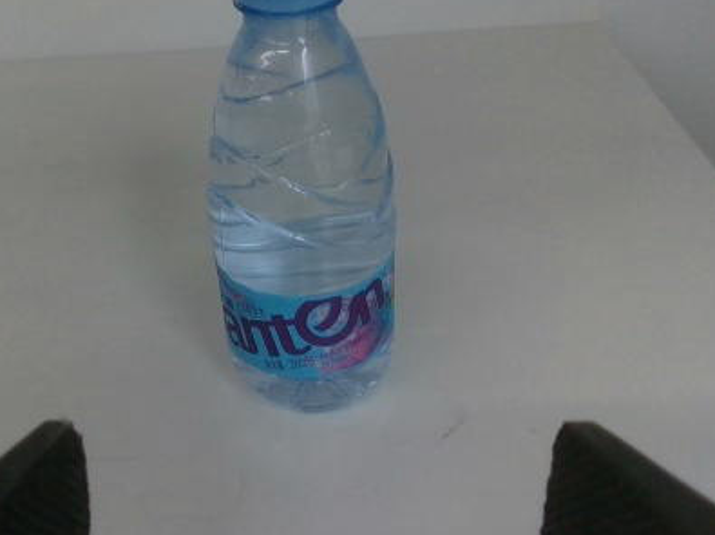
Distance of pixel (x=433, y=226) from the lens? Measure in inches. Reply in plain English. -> Seen from the camera, pixel (x=433, y=226) lies at a depth of 16.7 in.
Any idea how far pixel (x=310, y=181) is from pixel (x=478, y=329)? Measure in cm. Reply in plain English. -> Between pixel (x=310, y=181) and pixel (x=478, y=329), the distance is 13.5 cm.
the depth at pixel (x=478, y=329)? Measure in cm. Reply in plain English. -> From the viewpoint of this photo, pixel (x=478, y=329) is 36.1 cm away.
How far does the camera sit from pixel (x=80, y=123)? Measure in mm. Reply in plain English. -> The estimated depth of pixel (x=80, y=123) from the camera is 525 mm.
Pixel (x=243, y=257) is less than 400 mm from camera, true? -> yes
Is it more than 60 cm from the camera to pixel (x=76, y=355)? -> no
